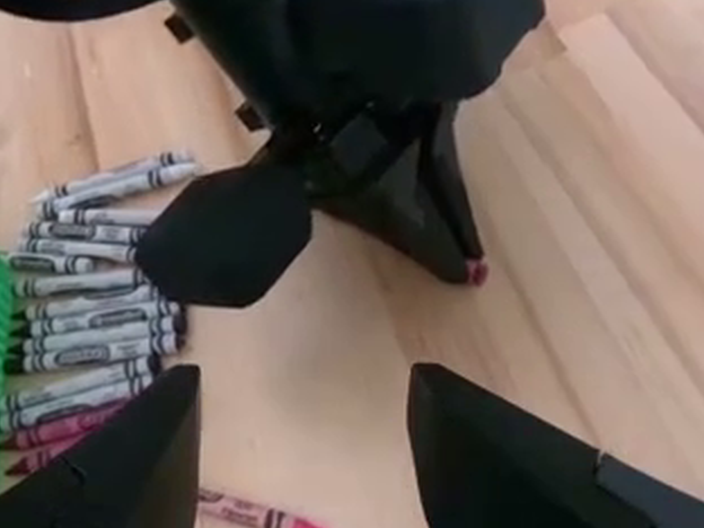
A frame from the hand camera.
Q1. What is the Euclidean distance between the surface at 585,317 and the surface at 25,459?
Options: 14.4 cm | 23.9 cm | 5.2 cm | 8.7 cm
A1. 23.9 cm

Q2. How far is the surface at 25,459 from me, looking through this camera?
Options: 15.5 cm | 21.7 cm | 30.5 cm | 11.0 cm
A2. 30.5 cm

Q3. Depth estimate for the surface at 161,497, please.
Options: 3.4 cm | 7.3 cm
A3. 7.3 cm

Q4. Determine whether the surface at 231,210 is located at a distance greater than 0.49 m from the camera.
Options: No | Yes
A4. No

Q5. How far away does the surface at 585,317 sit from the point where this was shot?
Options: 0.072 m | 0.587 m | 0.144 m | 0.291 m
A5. 0.291 m

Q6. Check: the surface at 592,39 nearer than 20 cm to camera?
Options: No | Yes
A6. No

